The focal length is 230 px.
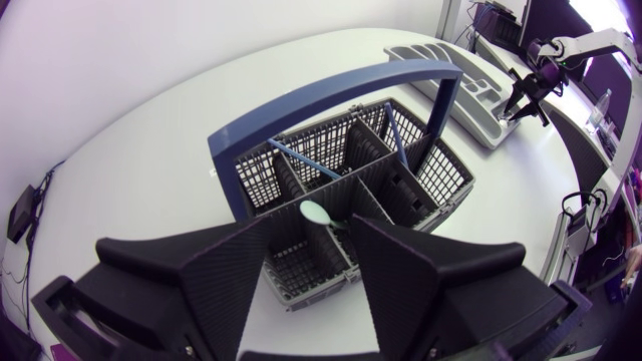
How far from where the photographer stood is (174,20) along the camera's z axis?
0.421 meters

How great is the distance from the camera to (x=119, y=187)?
0.333m

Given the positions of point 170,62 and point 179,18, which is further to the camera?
point 170,62

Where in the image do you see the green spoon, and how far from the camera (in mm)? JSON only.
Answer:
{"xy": [316, 213], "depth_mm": 170}

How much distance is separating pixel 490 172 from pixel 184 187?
1.801ft

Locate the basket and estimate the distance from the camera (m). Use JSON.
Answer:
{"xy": [262, 181], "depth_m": 0.263}

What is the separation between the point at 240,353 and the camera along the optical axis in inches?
7.45

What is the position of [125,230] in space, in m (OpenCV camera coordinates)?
(-0.316, 0.113, 0.280)

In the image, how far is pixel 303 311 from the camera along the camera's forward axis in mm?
226

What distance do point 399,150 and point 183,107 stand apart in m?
0.481

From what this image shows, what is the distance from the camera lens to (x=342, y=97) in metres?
0.115

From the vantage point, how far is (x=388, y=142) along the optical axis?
0.311 metres

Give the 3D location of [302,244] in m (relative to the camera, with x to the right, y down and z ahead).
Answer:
(-0.011, 0.101, 0.274)

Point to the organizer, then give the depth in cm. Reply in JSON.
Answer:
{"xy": [467, 104], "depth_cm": 42.6}

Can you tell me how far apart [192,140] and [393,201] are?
1.215ft

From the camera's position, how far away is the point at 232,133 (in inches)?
4.18

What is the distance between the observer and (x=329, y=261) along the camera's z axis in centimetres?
18.6

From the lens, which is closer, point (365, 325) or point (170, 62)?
point (365, 325)

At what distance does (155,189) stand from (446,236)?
47.4 centimetres

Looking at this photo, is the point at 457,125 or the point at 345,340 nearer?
the point at 345,340
